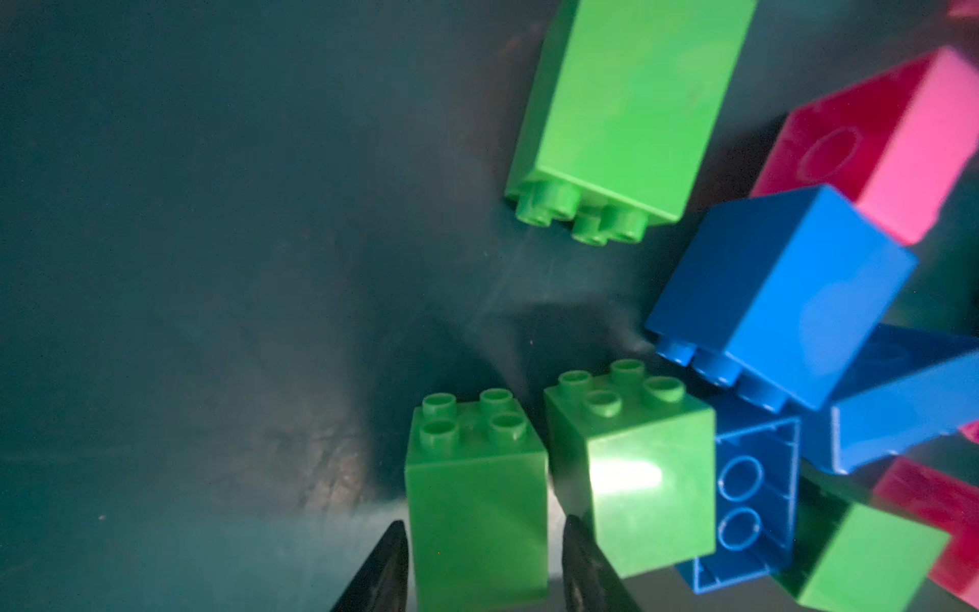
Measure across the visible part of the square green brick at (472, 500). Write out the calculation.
True size ≈ 3.0 cm
Edge pixels: (408, 502), (548, 498)
Size in the image = √((548 - 408)² + (502 - 498)²) = 140 px
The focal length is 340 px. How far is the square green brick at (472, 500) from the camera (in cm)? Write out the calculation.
Distance from the camera = focal length · true size / size in the image = 340 · 3.0 / 140 = 7.3 cm
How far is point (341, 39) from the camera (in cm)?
8.1
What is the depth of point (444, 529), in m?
0.074
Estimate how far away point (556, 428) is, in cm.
9.4
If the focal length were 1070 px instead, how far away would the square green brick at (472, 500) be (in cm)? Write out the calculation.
Distance from the camera = focal length · true size / size in the image = 1070 · 3.0 / 140 = 22.9 cm
